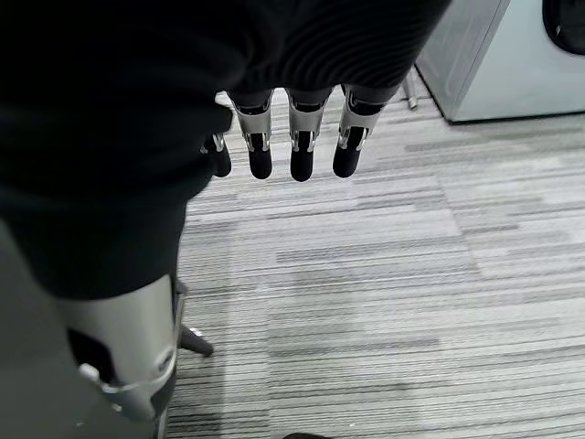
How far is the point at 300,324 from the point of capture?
593 mm

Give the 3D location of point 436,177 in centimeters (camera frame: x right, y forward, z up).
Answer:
(42.0, 76.2, 14.8)

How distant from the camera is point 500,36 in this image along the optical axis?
638 mm

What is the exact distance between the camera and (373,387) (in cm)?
52.3

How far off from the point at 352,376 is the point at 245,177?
0.562 meters

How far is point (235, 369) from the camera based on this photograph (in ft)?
1.830

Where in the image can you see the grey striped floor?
[384, 275]

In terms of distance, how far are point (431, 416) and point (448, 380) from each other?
0.229ft

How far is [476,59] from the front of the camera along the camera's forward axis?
720 millimetres

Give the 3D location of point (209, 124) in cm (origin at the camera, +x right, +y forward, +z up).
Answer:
(-1.4, 5.8, 2.2)

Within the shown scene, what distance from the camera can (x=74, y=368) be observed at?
182 mm

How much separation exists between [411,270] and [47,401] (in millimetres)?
636

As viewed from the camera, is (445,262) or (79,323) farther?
(445,262)

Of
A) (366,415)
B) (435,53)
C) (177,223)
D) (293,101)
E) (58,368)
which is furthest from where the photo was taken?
(435,53)

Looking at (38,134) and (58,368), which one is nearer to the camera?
(38,134)

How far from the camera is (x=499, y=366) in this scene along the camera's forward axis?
524 mm

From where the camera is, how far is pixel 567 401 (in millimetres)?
486

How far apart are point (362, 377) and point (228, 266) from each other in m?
0.363
